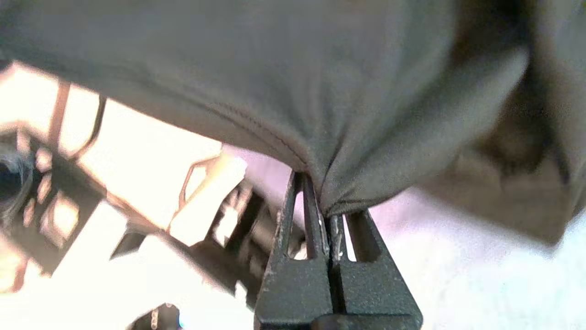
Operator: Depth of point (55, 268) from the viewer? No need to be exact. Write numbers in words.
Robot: Seventeen inches
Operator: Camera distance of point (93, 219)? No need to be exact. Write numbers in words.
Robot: Sixteen inches
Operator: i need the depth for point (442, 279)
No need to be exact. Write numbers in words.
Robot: Nine inches
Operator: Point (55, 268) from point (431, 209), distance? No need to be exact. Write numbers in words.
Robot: Twenty inches
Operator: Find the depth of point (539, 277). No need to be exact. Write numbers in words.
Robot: Eight inches
